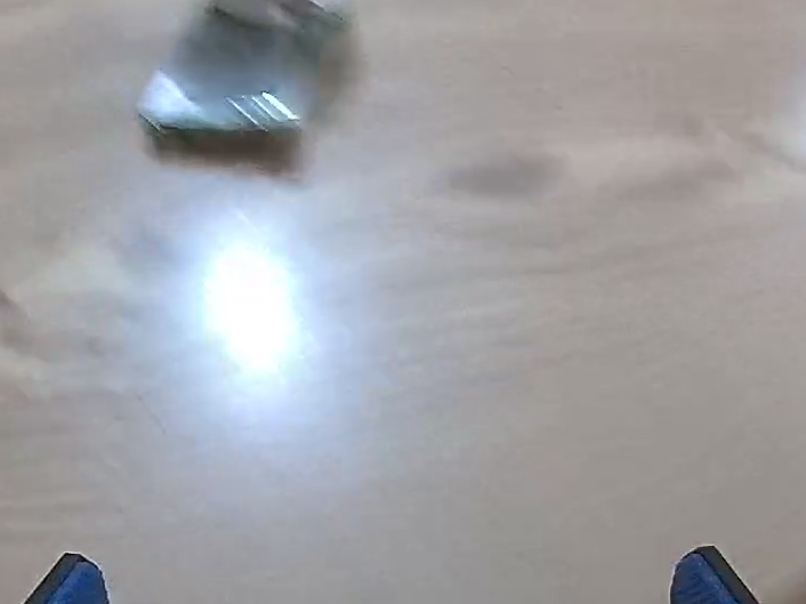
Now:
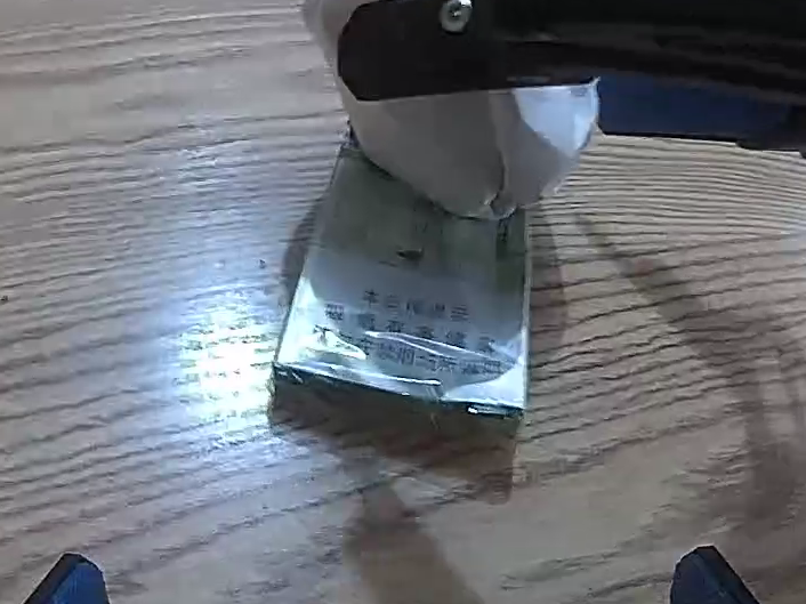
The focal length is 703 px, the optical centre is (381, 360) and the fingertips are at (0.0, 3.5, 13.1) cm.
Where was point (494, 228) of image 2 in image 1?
[293, 32]
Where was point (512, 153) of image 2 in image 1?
out of view
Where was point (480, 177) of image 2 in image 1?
out of view
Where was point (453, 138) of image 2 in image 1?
out of view
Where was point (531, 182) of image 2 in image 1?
out of view
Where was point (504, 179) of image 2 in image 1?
out of view
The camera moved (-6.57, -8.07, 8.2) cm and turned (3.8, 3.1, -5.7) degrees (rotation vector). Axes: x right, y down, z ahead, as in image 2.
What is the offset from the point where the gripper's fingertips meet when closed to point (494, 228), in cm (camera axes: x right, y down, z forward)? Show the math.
Match in image 1: (293, 32)
Lens distortion: large, but it mostly cancels out here
Corrected for the turn = (293, 32) rotated by (-3.8, -3.1, 5.7) degrees = (287, 76)
Shift in x = 287 - 494 = -207 px
Pixels from centre = 287 - 381 = -94 px
Depth = (focal length * move right - pixels from centre * move ahead) / shift = (703 * (-6.57) - (-94) * 8.2) / (-207) = (-4618.71 - (-770.8)) / (-207) = -3847.91 / (-207) = 18.6 cm
Right of the camera ≈ 3.1 cm
Down from the camera ≈ -3.6 cm
From the fingertips = (right, down, depth) - fingertips = (3.1, -3.6, 18.6) - (0.0, 3.5, 13.1) = (3.1, -7.1, 5.5) cm
Is that point where the fingertips would close? no
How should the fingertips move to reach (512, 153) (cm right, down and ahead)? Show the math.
Match in image 1: out of view, so can't triangulate
Estimated depth ≈ 14.5 cm
Right of the camera ≈ 2.8 cm
Down from the camera ≈ -4.5 cm
From the fingertips = (right, down, depth) - fingertips = (2.8, -4.5, 14.5) - (0.0, 3.5, 13.1) = (2.8, -8.0, 1.4) cm
Is that point where the fingertips would close? no
